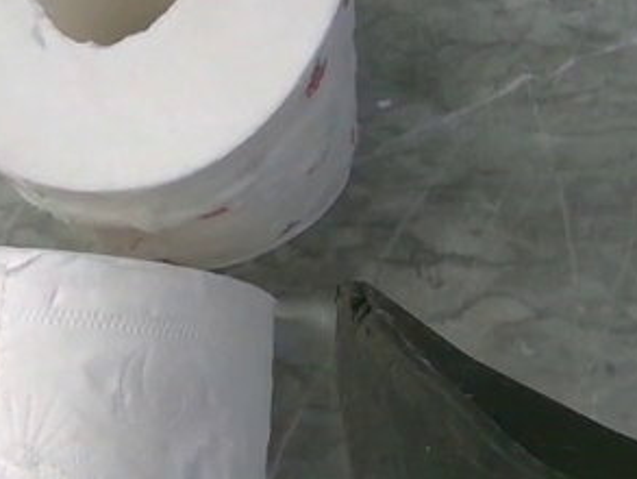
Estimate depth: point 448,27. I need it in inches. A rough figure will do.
13 inches.

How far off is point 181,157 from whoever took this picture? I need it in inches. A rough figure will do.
Around 8 inches.

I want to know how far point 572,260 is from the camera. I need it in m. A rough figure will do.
It's roughly 0.31 metres from the lens.

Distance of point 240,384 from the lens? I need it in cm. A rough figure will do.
Approximately 23 centimetres.

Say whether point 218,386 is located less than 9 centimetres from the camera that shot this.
no

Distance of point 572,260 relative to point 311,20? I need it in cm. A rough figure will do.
I get 14 centimetres.

